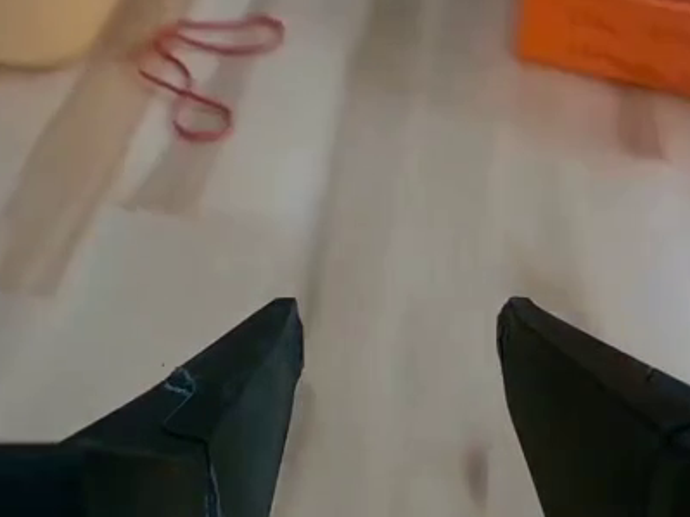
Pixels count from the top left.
Tell me how far the end effector's fingertips are from the orange basket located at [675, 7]. (Unit: centimetres) Return JSON.
Answer:
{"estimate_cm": 24.3}
